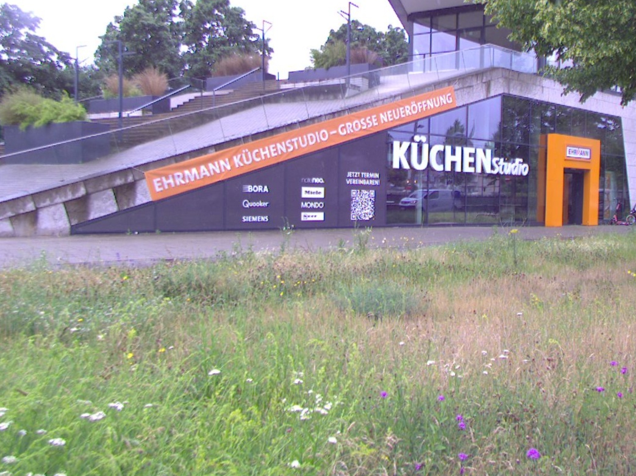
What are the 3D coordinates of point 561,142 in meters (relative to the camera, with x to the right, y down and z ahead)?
(10.88, -4.11, 25.95)

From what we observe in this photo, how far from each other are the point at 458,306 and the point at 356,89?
17.5 metres

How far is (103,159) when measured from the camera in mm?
18369

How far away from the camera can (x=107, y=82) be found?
2664cm

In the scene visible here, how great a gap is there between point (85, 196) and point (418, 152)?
11387mm

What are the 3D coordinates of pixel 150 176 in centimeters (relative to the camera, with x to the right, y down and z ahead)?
(-447, -161, 1684)

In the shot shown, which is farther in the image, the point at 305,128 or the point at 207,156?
the point at 305,128

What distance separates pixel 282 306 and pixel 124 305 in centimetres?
156

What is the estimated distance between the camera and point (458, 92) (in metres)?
22.6

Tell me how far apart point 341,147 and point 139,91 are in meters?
10.8

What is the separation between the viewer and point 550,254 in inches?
428

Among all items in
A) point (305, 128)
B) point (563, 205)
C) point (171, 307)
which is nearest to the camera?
point (171, 307)

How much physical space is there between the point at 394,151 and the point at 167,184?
802 cm

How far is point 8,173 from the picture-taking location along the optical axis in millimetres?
15499

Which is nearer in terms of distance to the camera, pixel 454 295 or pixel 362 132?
pixel 454 295

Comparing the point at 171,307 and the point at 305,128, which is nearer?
the point at 171,307

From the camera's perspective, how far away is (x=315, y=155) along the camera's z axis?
1951 cm

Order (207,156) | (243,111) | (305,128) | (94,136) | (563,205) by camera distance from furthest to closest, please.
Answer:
(563,205) → (243,111) → (305,128) → (207,156) → (94,136)

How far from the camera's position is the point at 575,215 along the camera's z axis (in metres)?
28.4

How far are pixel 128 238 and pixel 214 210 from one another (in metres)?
3.18

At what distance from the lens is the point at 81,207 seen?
52.5 ft

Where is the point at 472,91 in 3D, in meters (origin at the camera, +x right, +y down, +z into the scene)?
(6.07, -5.53, 23.01)

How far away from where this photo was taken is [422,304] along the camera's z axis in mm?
6391
